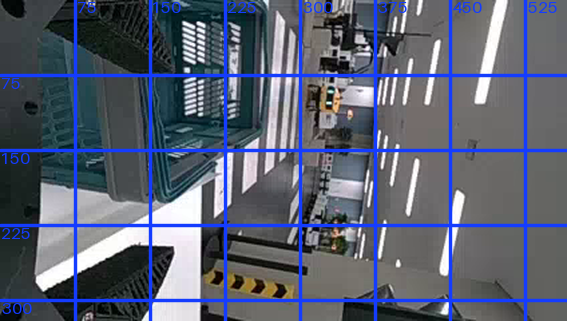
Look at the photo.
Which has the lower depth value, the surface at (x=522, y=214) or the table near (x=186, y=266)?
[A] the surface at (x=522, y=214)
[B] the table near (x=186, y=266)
[B]
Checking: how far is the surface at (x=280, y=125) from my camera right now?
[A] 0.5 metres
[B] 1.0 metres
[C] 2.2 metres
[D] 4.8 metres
[D]
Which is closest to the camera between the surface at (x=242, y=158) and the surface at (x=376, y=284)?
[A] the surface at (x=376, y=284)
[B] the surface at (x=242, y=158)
[A]
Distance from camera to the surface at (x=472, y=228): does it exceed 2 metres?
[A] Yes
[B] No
[A]
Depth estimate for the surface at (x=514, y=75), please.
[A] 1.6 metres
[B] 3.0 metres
[B]
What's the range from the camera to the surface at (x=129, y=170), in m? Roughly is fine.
0.2 metres.
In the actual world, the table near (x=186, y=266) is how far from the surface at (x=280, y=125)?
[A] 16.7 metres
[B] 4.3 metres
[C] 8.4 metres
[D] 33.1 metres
[B]
